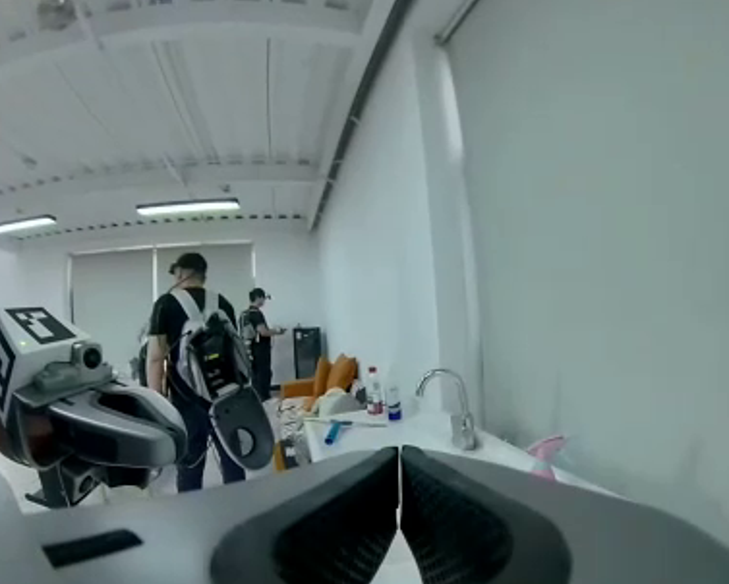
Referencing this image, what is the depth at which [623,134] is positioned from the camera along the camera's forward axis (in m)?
0.494

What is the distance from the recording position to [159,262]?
157.33 inches

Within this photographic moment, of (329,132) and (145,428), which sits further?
(329,132)

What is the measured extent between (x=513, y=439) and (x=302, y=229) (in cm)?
417.2

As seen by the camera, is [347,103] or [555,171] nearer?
[555,171]

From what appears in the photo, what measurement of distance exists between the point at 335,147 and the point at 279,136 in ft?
1.880

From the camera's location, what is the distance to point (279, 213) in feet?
14.203

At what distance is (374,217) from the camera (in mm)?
1843

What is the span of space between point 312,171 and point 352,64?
5.577ft

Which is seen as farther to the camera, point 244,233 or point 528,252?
point 244,233

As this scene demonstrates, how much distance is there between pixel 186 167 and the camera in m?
2.797

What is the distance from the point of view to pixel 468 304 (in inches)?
44.35

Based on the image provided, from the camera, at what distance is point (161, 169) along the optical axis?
272.8 cm

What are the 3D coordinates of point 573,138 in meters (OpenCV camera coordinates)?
(0.568, -0.440, 0.639)

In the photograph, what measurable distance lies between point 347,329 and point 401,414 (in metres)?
1.775

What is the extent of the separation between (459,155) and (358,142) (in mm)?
1268

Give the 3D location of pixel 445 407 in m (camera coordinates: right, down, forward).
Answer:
(0.309, 0.450, 1.056)

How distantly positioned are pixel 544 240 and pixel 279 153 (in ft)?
9.358

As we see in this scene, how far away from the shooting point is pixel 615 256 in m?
0.555

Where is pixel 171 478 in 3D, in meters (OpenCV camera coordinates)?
(-1.598, 1.466, 1.920)

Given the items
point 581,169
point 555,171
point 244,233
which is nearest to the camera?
point 581,169

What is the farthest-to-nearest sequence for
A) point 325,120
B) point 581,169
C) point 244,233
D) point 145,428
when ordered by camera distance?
1. point 244,233
2. point 325,120
3. point 581,169
4. point 145,428

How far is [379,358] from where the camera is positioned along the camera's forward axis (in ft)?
6.087
